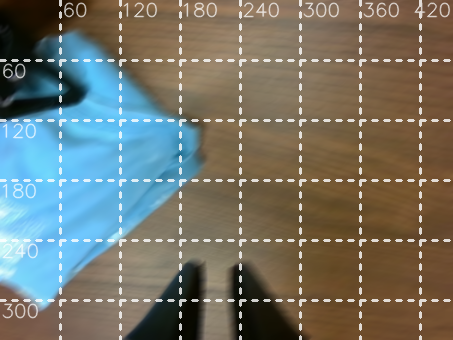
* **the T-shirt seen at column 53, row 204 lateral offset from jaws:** 6.1 in to the left.
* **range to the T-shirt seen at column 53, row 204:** 11.7 in.
